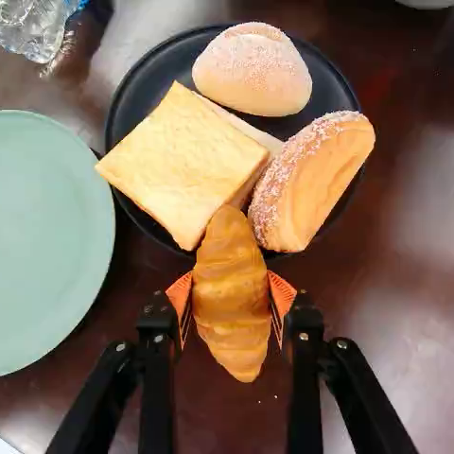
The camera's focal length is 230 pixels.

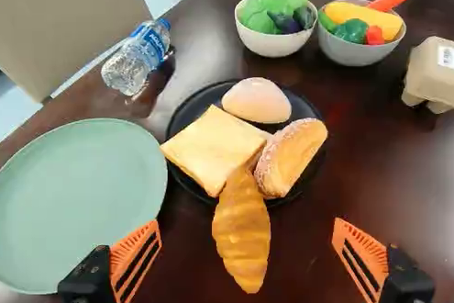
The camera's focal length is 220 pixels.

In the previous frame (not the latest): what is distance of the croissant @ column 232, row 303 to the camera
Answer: about 15.2 cm
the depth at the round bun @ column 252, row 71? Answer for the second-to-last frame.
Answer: about 19.3 cm
